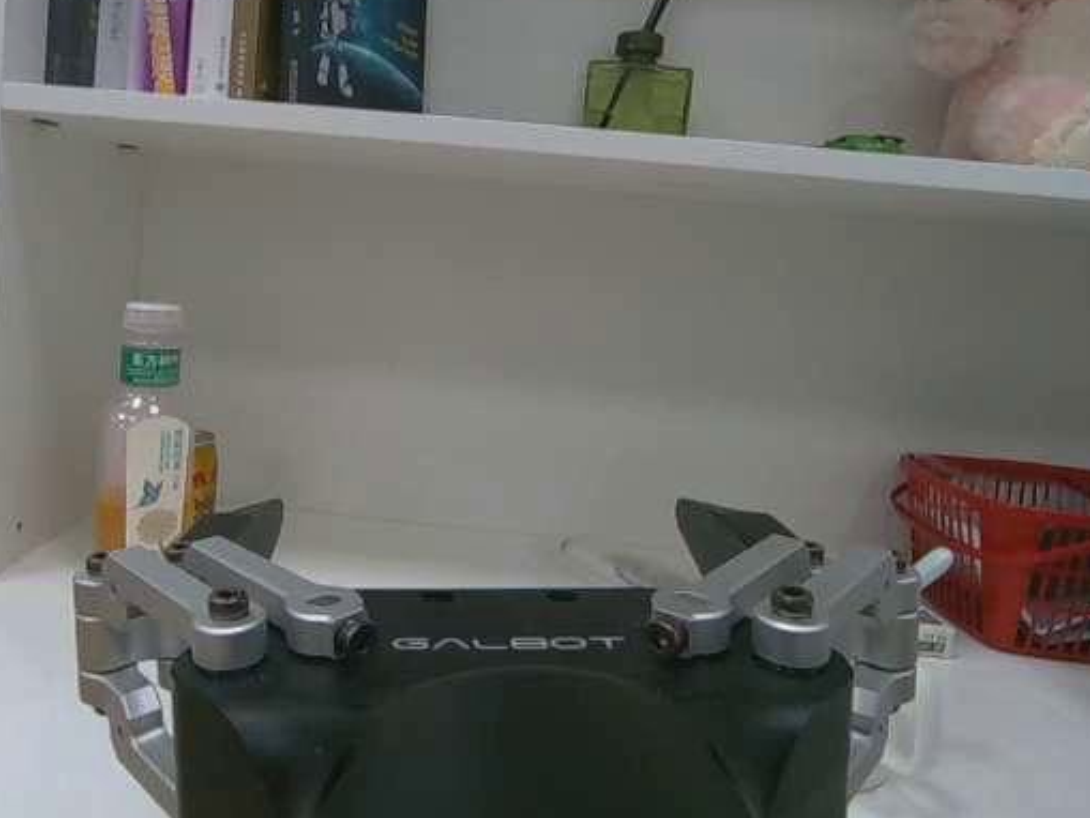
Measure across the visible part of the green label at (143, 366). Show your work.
Actual size ≈ 4.0 cm
Endpoints: (120, 365), (178, 368)
Size in pixels = sqrt((178 - 120)^2 + (368 - 365)^2) = 58 px
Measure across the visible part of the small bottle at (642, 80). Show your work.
Actual size ≈ 8.9 cm
Endpoints: (586, 76), (693, 85)
Size in pixels = sqrt((693 - 586)^2 + (85 - 76)^2) = 107 px
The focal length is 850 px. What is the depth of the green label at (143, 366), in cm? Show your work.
Distance = focal length * actual size / size in pixels = 850 * 4.0 / 58 = 58.6 cm
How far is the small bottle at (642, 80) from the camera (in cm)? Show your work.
Distance = focal length * actual size / size in pixels = 850 * 8.9 / 107 = 70.7 cm
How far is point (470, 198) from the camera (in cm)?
76.1
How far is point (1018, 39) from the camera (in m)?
0.64
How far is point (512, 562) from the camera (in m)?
0.72
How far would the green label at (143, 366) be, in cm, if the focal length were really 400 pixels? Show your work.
Distance = focal length * actual size / size in pixels = 400 * 4.0 / 58 = 27.6 cm
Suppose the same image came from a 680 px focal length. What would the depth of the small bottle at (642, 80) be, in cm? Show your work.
Distance = focal length * actual size / size in pixels = 680 * 8.9 / 107 = 56.6 cm
